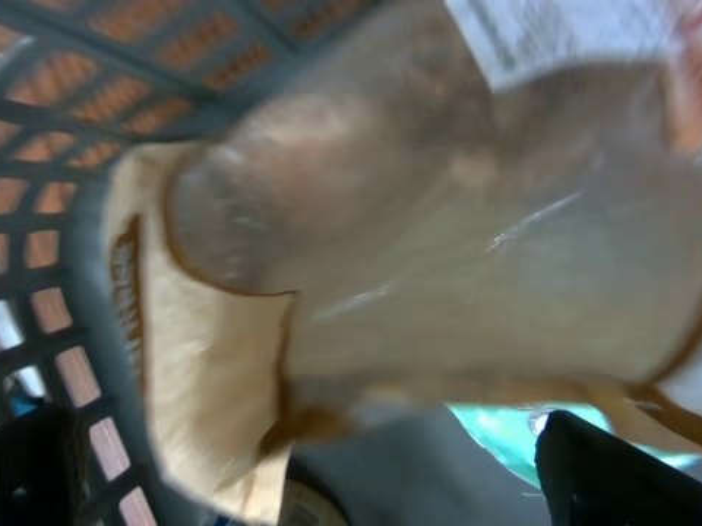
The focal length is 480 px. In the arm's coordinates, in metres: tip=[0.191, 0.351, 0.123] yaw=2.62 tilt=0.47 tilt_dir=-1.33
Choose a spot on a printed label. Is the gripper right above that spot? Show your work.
Printed label: at (533, 37)
Spot straight below the gripper: (388, 322)
Offset right in the image: about 0.045 m
Offset up in the image: about 0.101 m
Image right, in the arm's axes = (cos(yaw), sin(yaw)) = (cos(2.62), sin(2.62)) = (-0.867, 0.498)
Image up, in the arm's axes = (-sin(yaw), cos(yaw)) = (-0.498, -0.867)
Move = offset right * image right + offset up * image up = 0.045 * (-0.867, 0.498) + 0.101 * (-0.498, -0.867) = (-0.089, -0.065) m
Goal = tip + move = (0.191, 0.351) + (-0.089, -0.065) = (0.102, 0.286) m
Length of the move = sqrt((-0.089)^2 + (-0.065)^2) = 0.110 m
Lined up (within 0.02 m)? 0.110 >= 0.02, so no
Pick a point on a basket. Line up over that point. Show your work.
Basket: at (3, 92)
Spot straight below the gripper: (388, 322)
Offset right in the image: about -0.096 m
Offset up in the image: about 0.076 m
Image right, in the arm's axes = (cos(yaw), sin(yaw)) = (cos(2.62), sin(2.62)) = (-0.867, 0.498)
Image up, in the arm's axes = (-sin(yaw), cos(yaw)) = (-0.498, -0.867)
Move = offset right * image right + offset up * image up = -0.096 * (-0.867, 0.498) + 0.076 * (-0.498, -0.867) = (0.045, -0.114) m
Goal = tip + move = (0.191, 0.351) + (0.045, -0.114) = (0.236, 0.237) m
Length of the move = sqrt(0.045^2 + (-0.114)^2) = 0.123 m
Lined up to begin with (within 0.02 m)? 0.123 >= 0.02, so no
